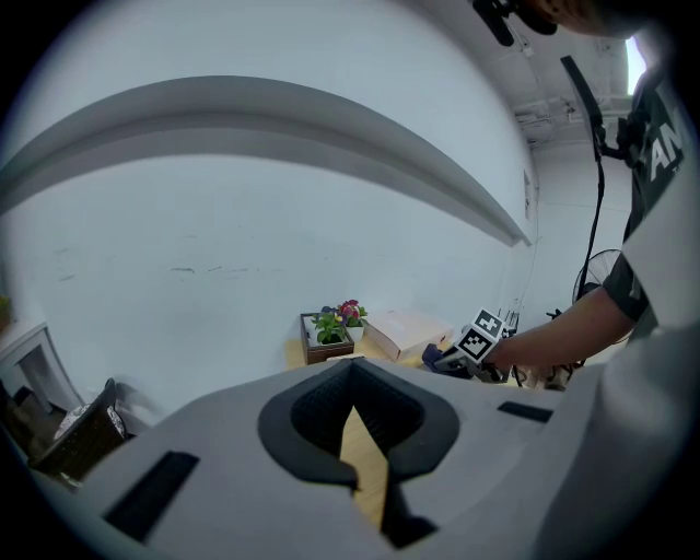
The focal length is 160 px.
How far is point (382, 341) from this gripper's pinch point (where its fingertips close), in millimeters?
472

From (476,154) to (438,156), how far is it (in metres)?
0.34

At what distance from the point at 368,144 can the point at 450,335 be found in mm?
824

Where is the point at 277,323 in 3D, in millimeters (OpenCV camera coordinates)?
(-254, 152, 535)

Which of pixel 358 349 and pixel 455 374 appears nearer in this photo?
pixel 455 374

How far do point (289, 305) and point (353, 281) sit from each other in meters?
0.25

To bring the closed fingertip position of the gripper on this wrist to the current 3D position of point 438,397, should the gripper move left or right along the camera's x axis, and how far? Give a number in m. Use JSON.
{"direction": "right", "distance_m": 0.031}

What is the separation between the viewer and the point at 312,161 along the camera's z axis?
1.528ft

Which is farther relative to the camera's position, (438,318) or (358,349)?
(438,318)

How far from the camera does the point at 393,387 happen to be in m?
0.07

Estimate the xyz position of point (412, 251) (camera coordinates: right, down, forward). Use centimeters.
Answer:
(28.9, -13.2, 73.6)

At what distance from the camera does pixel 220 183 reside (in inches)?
14.43

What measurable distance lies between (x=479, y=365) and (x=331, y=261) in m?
0.51

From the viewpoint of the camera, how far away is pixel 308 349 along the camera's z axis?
1.258 feet

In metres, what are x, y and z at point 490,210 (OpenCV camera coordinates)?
(1.035, -0.511, 0.954)

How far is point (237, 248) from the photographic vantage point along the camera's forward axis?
43.4 centimetres

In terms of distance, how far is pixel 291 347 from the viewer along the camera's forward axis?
0.52 metres

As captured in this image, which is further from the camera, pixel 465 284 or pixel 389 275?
pixel 465 284

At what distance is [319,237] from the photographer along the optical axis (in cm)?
54.0

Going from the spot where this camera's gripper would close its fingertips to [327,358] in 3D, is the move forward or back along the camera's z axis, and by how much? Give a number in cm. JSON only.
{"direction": "forward", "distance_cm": 29.5}

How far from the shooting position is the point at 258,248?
46.2 centimetres

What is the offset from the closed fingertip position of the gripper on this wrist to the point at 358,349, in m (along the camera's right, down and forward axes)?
(0.018, 0.190, 0.437)

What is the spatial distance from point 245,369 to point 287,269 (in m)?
0.41

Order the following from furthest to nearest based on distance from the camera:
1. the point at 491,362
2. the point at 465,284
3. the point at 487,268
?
the point at 487,268
the point at 465,284
the point at 491,362

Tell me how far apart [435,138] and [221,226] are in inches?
31.24

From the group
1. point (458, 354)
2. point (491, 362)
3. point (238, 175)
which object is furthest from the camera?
point (238, 175)

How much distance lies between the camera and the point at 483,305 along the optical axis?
1.31 metres
